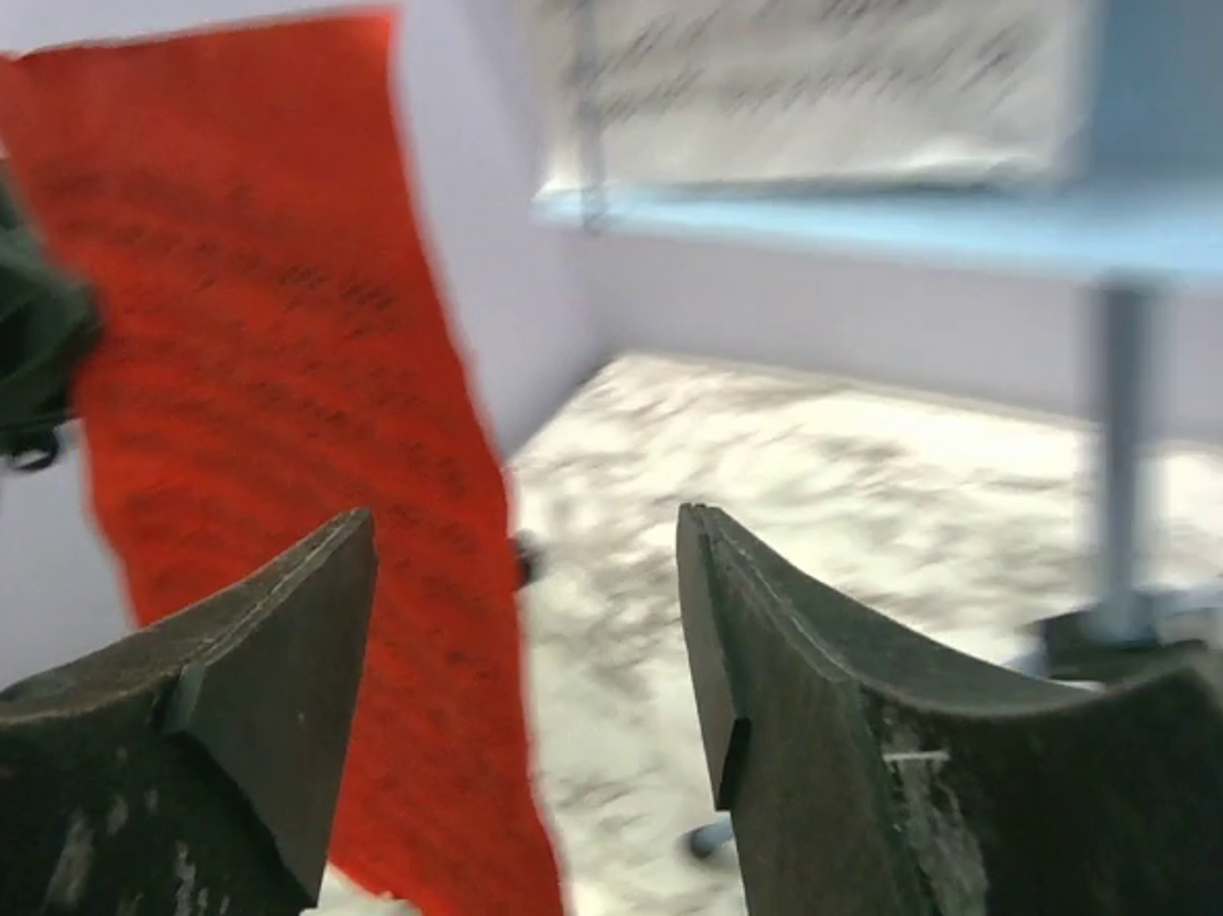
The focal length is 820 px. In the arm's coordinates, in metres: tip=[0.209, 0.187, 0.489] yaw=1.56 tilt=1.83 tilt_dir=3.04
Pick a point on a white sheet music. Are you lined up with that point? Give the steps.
White sheet music: at (779, 49)
Spot straight below the gripper: below the image
Gap right in the image ~ 0.083 m
Gap up in the image ~ 0.133 m
Image right, in the arm's axes = (cos(yaw), sin(yaw)) = (cos(1.56), sin(1.56)) = (0.011, 1.000)
Image up, in the arm's axes = (-sin(yaw), cos(yaw)) = (-1.000, 0.011)
Move = gap right * image right + gap up * image up = 0.083 * (0.011, 1.000) + 0.133 * (-1.000, 0.011) = (-0.132, 0.084) m
Target = tip + move = (0.209, 0.187) + (-0.132, 0.084) = (0.077, 0.271) m
Length of the move = sqrt((-0.132)**2 + 0.084**2) = 0.156 m
Lined up (within 0.02 m)? 0.156 >= 0.02, so no
